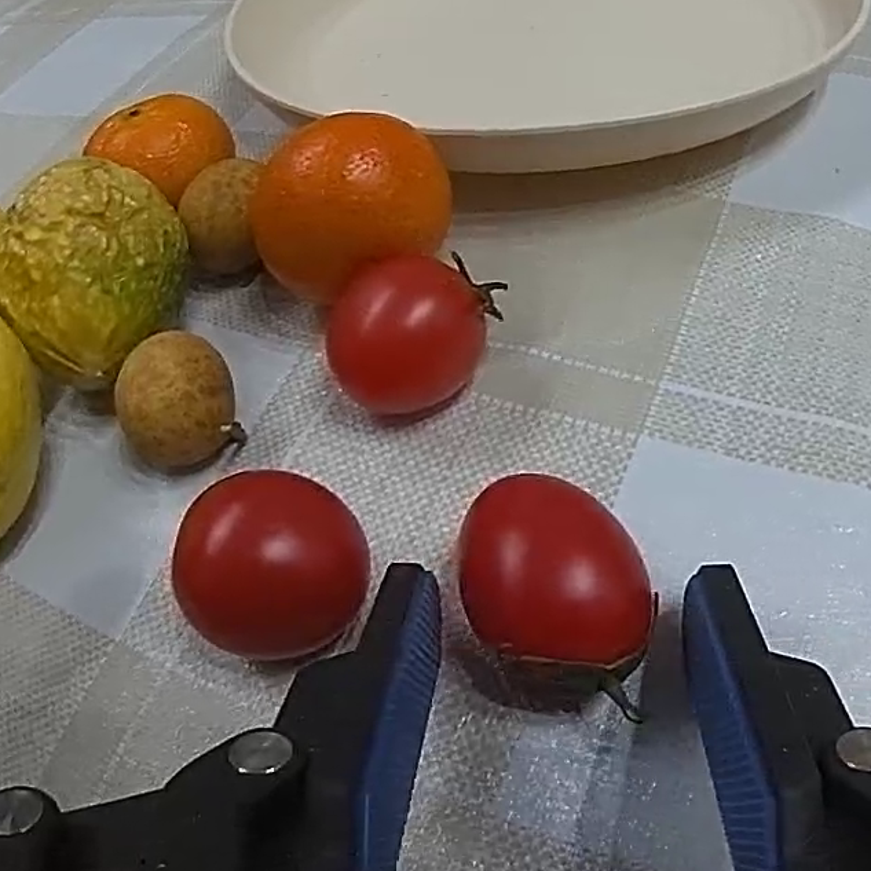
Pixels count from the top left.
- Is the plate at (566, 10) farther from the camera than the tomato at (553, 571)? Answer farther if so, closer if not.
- farther
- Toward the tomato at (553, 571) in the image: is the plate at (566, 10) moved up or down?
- down
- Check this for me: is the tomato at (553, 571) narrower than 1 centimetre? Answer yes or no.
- no
